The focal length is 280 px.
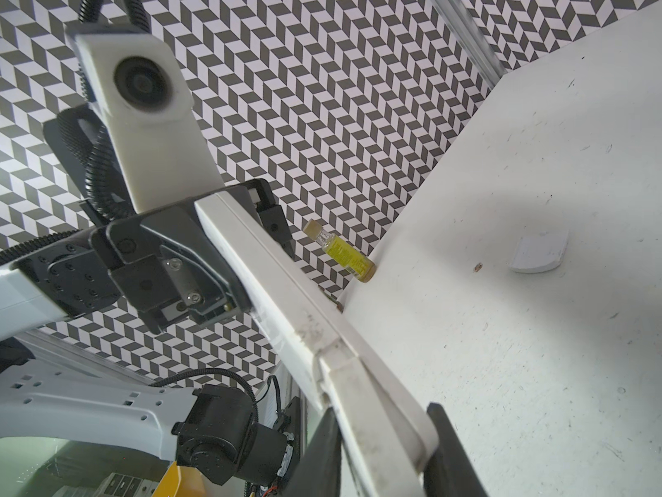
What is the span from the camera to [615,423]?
0.412ft

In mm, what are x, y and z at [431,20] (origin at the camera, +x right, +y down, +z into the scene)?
(218, -455, 580)

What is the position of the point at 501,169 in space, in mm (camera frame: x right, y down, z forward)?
(231, -100, 346)

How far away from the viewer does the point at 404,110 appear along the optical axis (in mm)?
616

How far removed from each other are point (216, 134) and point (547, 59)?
598mm

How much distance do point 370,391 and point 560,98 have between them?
437 mm

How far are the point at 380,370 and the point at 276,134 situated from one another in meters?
0.591

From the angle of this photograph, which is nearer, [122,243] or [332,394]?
[332,394]

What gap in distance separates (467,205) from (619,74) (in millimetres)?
198

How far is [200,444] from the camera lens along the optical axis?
1.175 feet

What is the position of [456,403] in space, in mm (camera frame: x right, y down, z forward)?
(108, 124, 219)

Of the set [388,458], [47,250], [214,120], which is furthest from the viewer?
[214,120]

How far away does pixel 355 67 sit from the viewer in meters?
0.586

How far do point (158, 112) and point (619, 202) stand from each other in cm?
31.7

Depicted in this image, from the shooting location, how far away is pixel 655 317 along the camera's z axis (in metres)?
0.133

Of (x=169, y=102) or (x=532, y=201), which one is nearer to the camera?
(x=169, y=102)

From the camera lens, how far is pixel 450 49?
59.6 centimetres

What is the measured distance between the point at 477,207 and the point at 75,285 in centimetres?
40.7

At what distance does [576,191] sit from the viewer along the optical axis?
22.6cm

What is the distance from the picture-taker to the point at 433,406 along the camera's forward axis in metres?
0.077

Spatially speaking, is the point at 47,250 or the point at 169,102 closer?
the point at 169,102

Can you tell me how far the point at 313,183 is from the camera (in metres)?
0.631

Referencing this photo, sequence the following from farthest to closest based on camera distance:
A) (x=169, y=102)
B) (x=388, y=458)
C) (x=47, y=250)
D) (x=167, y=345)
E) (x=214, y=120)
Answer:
(x=167, y=345) > (x=214, y=120) > (x=47, y=250) > (x=169, y=102) > (x=388, y=458)
